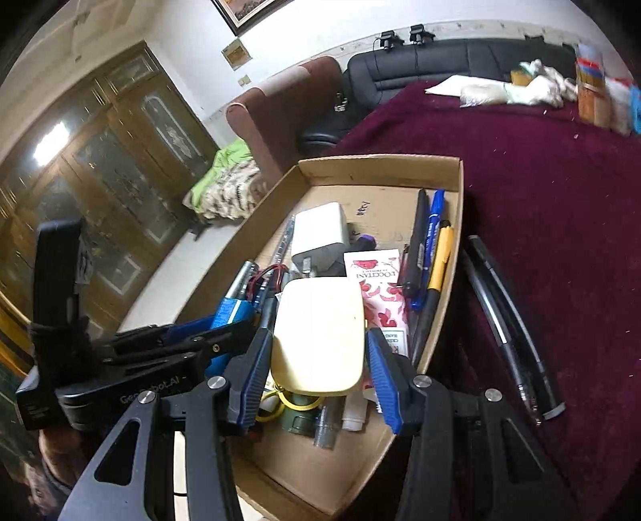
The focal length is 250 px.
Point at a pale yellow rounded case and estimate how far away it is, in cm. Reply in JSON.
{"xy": [317, 333], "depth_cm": 10.9}
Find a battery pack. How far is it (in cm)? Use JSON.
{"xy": [234, 310], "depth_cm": 18.0}
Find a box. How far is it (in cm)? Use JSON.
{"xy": [379, 163], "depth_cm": 24.2}
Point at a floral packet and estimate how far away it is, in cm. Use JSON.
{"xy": [378, 284], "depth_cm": 15.3}
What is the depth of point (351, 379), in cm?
9.6
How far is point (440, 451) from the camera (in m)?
0.043
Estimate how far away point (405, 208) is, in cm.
22.2
